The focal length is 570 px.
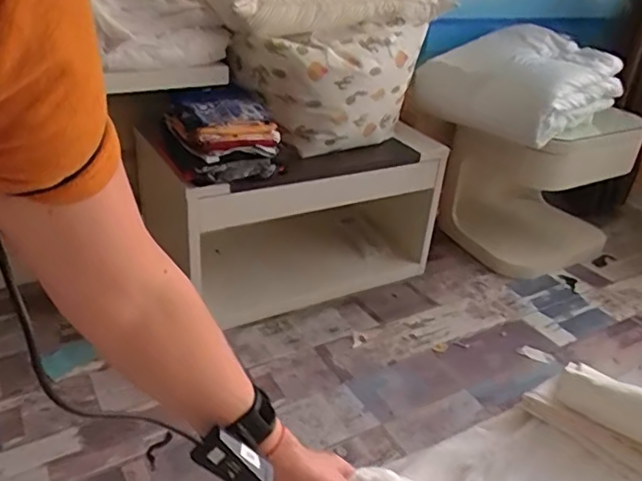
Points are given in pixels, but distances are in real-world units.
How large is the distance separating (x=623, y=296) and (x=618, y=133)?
0.56 metres

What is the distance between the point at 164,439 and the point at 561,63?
1564 mm

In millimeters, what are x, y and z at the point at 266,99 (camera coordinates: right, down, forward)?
(-153, -397, 1614)

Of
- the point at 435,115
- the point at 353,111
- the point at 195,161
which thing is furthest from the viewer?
the point at 435,115

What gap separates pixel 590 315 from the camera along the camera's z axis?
6.029ft

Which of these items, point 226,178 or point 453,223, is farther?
point 453,223

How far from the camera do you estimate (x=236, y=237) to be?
6.950 ft

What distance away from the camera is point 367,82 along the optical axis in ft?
5.32

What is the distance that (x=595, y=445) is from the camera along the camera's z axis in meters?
0.74

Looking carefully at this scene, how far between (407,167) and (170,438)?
3.171ft

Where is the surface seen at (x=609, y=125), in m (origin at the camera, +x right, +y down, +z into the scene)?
(0.870, -0.346, 1.733)

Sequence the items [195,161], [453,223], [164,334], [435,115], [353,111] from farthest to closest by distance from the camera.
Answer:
[453,223]
[435,115]
[353,111]
[195,161]
[164,334]

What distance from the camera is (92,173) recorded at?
31.6 centimetres

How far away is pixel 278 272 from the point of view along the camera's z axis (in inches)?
81.49

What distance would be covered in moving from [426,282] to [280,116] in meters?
0.80

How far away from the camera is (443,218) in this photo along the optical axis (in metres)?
2.24

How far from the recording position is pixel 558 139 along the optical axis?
1.67 meters

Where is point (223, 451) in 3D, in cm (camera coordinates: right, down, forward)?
(-7.9, 17.1, 46.5)

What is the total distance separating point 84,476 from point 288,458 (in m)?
0.94

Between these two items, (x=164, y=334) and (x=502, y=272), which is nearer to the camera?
(x=164, y=334)

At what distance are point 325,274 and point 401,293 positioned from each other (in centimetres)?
29.6

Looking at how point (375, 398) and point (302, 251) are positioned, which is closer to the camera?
point (375, 398)

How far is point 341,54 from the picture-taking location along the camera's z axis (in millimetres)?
1589
